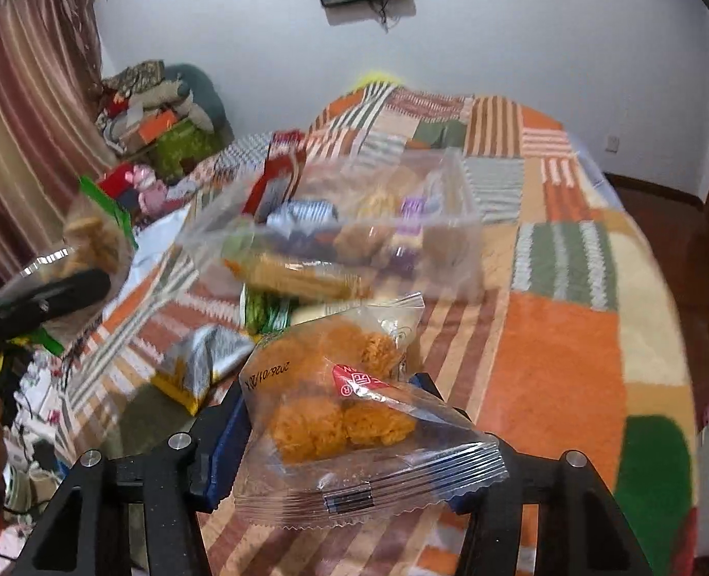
1. Which is nearer in depth, point (202, 185) or point (96, 99)?
Point (202, 185).
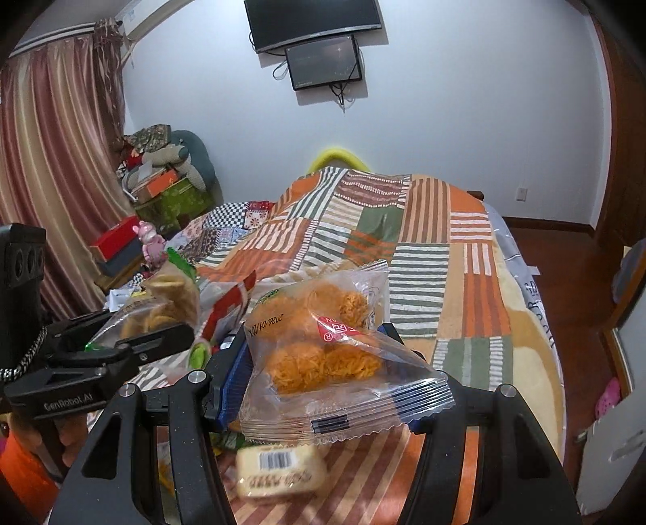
2. Which is nearer in depth, point (460, 122) or point (181, 296)?
Point (181, 296).
